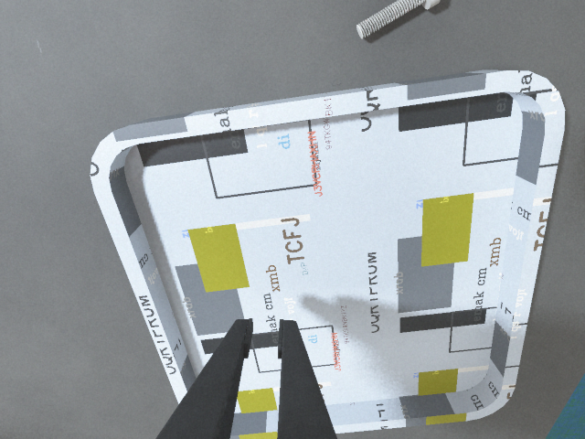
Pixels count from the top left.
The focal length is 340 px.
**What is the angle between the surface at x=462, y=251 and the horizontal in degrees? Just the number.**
0

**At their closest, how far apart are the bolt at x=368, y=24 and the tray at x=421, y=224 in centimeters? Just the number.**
1.9

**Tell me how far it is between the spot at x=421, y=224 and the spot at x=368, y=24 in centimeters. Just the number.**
9.7

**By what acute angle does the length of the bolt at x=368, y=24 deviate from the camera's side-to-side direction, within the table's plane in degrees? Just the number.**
29

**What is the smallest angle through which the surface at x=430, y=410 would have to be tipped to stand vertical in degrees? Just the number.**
0

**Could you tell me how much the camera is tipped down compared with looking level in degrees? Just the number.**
66

